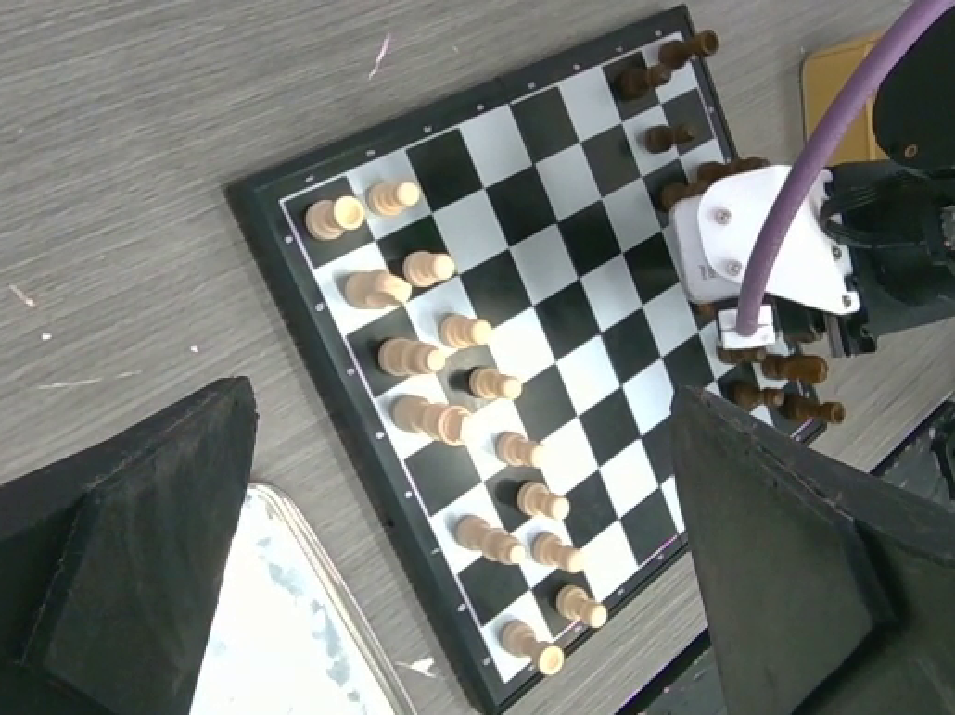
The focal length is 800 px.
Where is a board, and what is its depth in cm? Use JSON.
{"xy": [523, 158], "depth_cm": 40.0}
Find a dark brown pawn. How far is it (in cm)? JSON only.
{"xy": [638, 82], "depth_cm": 42.6}
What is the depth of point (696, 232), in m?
0.31
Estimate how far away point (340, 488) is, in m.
0.37
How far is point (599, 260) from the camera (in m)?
0.42
